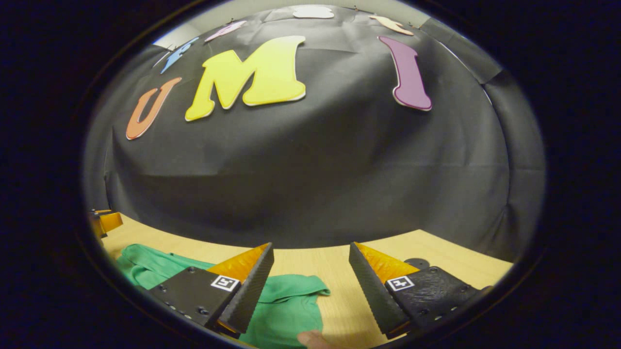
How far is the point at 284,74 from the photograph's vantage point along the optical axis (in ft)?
0.94

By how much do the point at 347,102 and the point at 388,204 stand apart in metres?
0.28

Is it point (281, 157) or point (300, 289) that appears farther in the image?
point (281, 157)

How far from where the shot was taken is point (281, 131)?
30.0cm

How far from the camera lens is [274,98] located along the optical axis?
29.2 centimetres

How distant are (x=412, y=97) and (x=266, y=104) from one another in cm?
36.3

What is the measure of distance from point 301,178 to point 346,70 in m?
0.32

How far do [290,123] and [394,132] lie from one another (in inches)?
9.25

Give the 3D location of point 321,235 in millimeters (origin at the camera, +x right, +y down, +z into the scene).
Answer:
(21, 150, 339)

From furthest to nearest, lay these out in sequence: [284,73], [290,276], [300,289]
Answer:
[284,73]
[290,276]
[300,289]

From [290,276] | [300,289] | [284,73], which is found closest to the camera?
[300,289]

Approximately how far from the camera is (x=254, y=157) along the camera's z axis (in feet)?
1.00

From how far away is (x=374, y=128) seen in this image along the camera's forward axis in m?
0.30

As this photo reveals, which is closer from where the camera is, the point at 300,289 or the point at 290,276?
the point at 300,289

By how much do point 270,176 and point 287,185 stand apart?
0.04 meters

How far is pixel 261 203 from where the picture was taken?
323 millimetres

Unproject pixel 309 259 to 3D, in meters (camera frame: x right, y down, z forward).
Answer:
(-0.006, 0.177, 0.266)

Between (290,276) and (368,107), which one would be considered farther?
(368,107)

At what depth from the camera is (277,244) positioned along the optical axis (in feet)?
1.11

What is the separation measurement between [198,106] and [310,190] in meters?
0.40

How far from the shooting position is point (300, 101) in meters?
0.29

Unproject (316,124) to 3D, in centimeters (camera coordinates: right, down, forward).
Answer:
(0.7, -12.7, 30.0)

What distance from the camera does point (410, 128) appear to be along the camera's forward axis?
30.2 centimetres
